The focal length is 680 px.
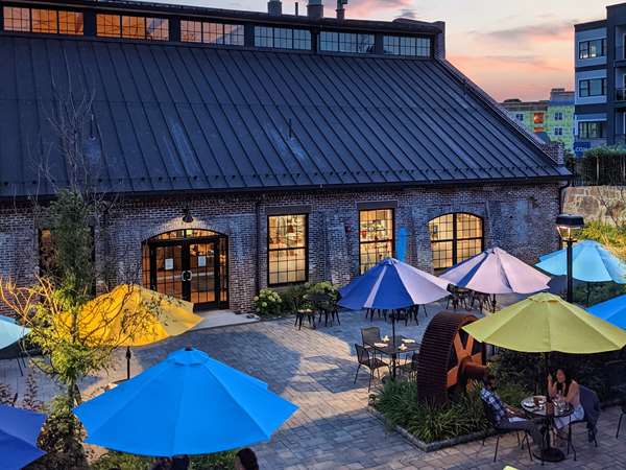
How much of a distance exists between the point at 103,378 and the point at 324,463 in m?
6.61

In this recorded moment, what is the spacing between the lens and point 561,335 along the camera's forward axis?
32.5ft

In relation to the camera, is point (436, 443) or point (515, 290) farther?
point (515, 290)

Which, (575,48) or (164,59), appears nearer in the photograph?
(164,59)

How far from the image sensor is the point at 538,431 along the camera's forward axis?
34.1 feet

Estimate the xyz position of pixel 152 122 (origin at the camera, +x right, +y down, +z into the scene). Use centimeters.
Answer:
(-514, -360, 2177)

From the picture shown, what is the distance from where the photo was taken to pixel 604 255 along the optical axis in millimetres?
16812

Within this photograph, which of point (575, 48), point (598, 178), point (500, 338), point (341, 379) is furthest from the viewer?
point (575, 48)

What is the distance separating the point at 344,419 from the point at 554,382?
3.66m

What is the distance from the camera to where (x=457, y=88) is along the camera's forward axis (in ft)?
97.8

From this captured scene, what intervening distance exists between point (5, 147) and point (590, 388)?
15.9 metres

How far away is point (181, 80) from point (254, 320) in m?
9.55

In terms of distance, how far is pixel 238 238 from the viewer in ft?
68.0

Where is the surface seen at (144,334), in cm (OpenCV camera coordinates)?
(-279, 165, 1123)

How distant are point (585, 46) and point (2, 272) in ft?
193

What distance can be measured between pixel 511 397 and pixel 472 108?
1858cm

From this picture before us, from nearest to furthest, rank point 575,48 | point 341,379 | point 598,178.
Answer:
point 341,379, point 598,178, point 575,48

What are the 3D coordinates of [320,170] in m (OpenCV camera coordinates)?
(0.25, -2.09, 22.06)

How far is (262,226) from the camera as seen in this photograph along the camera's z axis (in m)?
21.1

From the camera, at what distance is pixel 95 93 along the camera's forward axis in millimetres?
22188

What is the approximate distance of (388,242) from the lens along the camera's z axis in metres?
23.2

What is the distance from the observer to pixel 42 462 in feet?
28.8

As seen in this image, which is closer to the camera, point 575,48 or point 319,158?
point 319,158
